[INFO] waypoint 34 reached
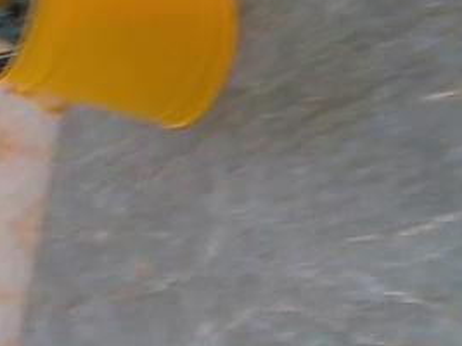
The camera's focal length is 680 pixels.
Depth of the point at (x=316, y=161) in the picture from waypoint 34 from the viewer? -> 12.7 inches.
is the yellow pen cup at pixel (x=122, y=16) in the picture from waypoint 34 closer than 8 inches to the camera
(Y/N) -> N.
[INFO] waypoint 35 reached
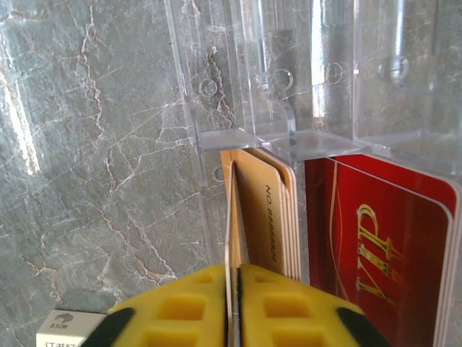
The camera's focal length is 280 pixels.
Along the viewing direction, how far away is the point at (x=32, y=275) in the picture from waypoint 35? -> 5.3 inches.
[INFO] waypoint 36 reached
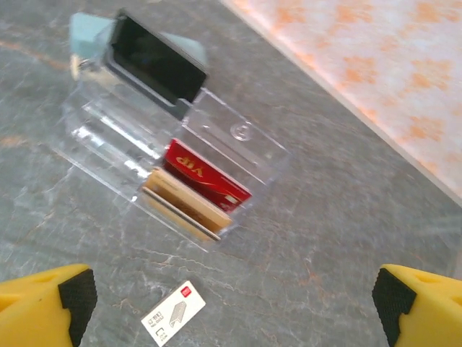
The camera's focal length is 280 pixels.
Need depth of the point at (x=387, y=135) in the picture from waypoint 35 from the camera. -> 5.0 inches.
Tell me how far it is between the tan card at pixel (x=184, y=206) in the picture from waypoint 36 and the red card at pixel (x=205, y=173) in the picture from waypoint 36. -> 1.5 inches.
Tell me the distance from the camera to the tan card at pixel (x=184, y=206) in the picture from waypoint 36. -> 10.5 inches.
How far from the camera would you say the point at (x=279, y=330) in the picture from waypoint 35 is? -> 2.2 inches.
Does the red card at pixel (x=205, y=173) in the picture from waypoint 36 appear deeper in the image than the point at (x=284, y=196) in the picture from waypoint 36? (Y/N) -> N.
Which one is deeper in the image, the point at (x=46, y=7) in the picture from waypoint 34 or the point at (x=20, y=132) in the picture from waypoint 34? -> The point at (x=20, y=132) in the picture from waypoint 34.
